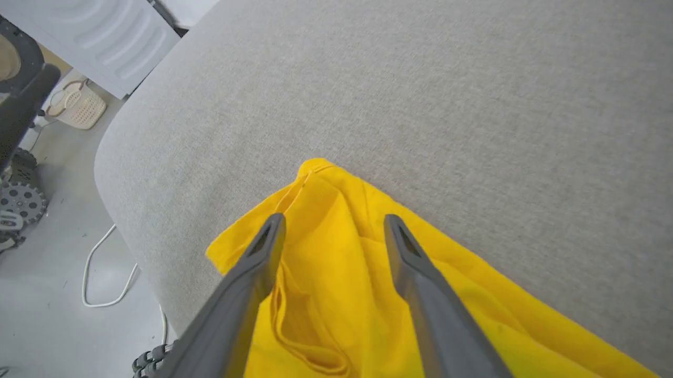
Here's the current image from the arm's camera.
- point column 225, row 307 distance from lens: 7 centimetres
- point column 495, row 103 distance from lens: 17 centimetres
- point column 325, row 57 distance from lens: 26 centimetres
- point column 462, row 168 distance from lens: 16 centimetres
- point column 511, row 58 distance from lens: 18 centimetres
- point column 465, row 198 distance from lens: 15 centimetres
